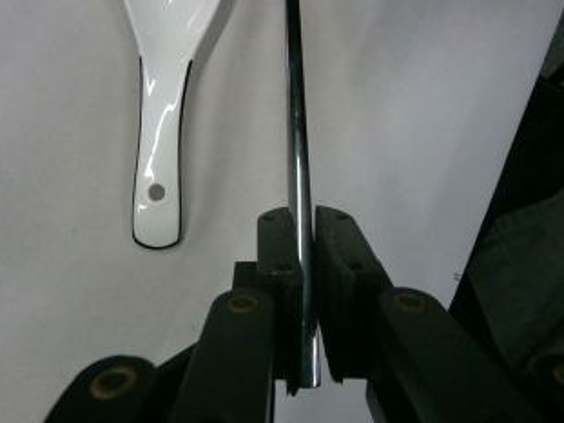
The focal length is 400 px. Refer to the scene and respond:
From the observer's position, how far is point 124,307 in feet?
0.463

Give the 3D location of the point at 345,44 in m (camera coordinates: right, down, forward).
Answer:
(0.027, -0.071, 0.168)

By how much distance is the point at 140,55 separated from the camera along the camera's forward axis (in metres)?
0.150

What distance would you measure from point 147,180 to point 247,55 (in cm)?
6.6

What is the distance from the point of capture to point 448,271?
6.42 inches

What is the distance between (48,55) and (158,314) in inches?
4.24

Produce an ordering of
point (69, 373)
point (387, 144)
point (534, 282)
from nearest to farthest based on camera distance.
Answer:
point (69, 373), point (387, 144), point (534, 282)

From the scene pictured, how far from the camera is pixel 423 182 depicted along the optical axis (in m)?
0.166

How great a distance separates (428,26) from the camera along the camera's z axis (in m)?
0.176

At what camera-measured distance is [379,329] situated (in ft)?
0.222

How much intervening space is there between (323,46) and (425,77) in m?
0.046

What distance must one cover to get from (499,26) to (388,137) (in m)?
0.078

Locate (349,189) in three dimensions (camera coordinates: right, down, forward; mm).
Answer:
(27, -9, 160)

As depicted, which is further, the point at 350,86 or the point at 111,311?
the point at 350,86

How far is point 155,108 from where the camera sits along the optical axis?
0.477 ft

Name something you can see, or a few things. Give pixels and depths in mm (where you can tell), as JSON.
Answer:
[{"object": "thin metal chopstick", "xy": [296, 131]}, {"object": "white ceramic spoon", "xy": [162, 131], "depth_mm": 145}]

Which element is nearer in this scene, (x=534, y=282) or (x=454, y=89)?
(x=454, y=89)

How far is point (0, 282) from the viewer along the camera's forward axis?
0.135 m
